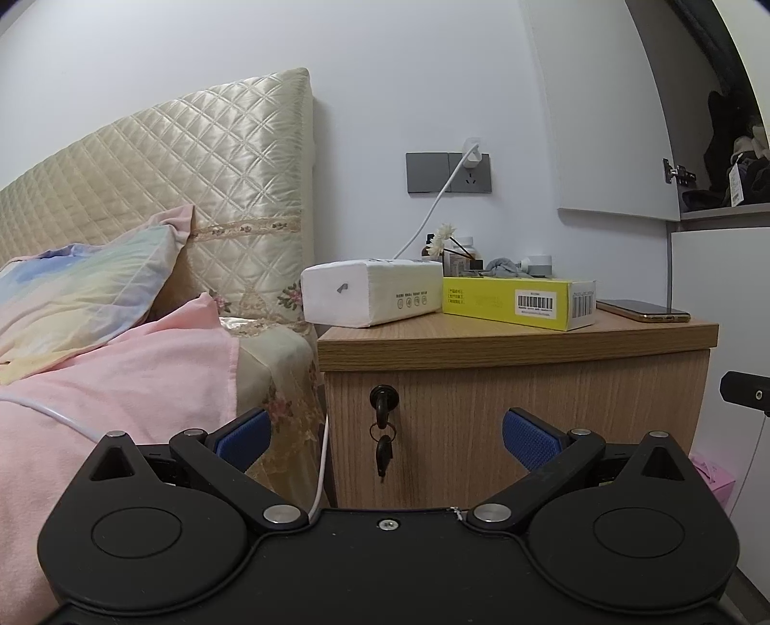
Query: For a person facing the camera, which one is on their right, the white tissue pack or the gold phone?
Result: The white tissue pack.
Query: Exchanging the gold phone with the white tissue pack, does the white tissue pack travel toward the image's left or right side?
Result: Right.
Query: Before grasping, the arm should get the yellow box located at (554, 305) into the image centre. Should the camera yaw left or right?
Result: Right.
